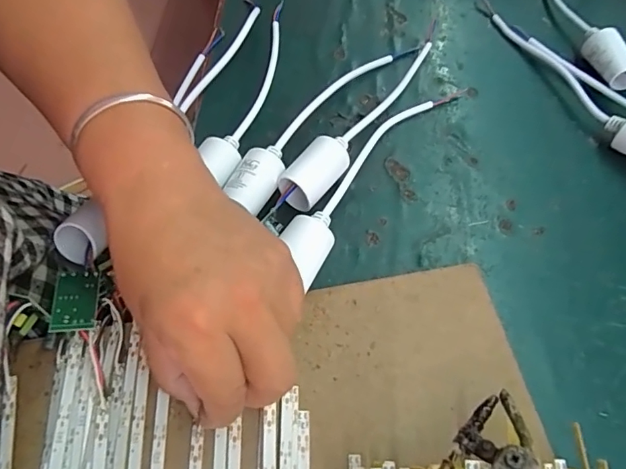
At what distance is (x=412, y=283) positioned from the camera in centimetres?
27.7

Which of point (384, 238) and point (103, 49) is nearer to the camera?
point (103, 49)

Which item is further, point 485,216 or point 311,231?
point 485,216

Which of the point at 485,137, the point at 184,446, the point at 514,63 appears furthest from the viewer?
the point at 514,63

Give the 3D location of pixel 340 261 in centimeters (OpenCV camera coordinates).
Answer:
(1.7, 1.6, 28.5)

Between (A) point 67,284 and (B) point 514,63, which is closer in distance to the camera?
(A) point 67,284

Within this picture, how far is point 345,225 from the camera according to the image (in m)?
0.30

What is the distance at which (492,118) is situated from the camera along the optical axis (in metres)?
0.34

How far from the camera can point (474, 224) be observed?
301mm

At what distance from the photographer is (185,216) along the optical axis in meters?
0.21

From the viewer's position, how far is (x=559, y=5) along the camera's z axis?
40.0cm

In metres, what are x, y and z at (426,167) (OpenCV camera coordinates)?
(0.077, -0.045, 0.319)

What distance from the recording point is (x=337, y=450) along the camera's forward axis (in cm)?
23.4

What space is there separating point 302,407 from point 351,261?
0.09 m

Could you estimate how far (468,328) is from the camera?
26.4 centimetres

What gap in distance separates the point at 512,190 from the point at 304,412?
0.651ft

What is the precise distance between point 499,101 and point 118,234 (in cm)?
28.4

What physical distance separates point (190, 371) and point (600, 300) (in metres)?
0.24

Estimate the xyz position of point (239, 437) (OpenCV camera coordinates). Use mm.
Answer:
(-36, 100, 231)

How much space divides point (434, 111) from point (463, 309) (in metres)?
0.15

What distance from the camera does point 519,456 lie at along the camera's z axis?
15.5 cm

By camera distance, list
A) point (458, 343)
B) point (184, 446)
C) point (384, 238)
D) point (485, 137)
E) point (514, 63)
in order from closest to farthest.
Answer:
point (184, 446) → point (458, 343) → point (384, 238) → point (485, 137) → point (514, 63)

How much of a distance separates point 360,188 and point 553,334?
0.473 ft
